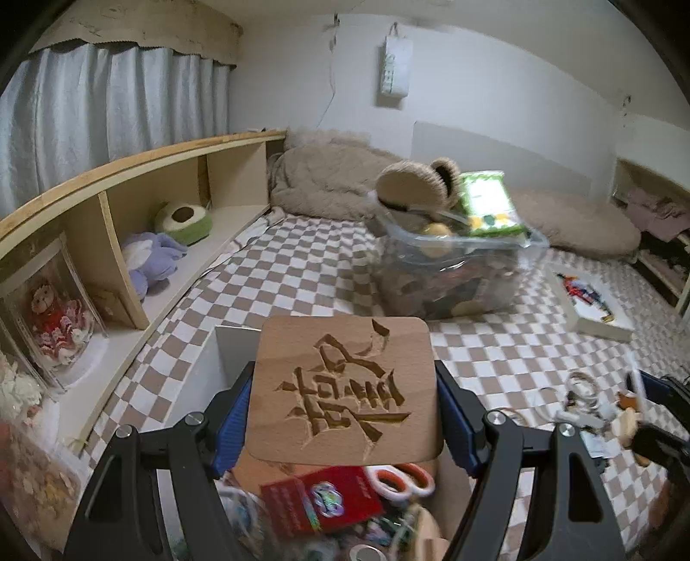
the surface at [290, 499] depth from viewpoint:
16.2cm
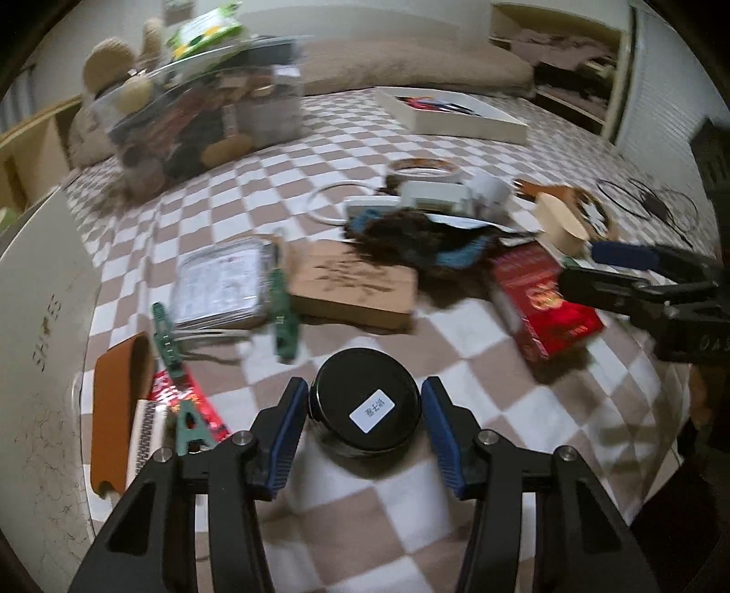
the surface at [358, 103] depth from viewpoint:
58.1cm
